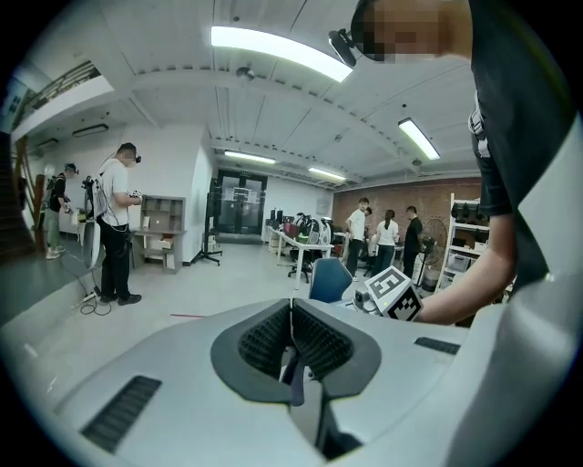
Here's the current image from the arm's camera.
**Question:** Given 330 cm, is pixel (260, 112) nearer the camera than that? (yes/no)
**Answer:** Yes.

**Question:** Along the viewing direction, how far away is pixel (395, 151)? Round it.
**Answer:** I'd estimate 237 cm.

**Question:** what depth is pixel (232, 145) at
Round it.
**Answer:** Depth: 314 cm.

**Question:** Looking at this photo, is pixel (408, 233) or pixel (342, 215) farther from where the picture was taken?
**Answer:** Pixel (342, 215) is further.

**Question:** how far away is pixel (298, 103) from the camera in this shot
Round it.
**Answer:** Maybe 155 cm.

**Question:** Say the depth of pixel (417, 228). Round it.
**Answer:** Estimated at 227 cm.

